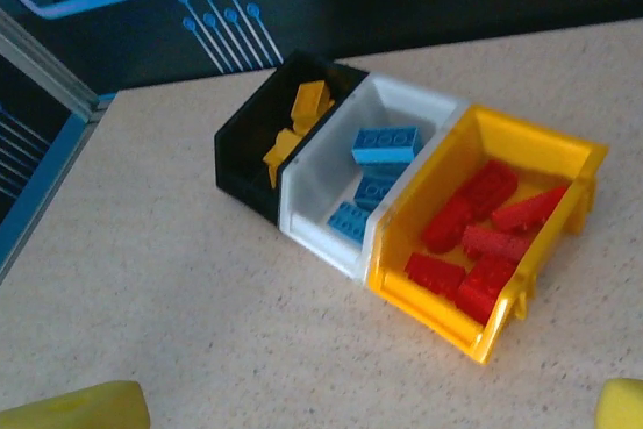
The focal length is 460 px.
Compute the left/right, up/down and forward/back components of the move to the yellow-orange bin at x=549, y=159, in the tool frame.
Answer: right 15 cm, down 4 cm, forward 30 cm
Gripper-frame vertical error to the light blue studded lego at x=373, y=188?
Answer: down 9 cm
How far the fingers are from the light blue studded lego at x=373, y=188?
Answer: 37 cm
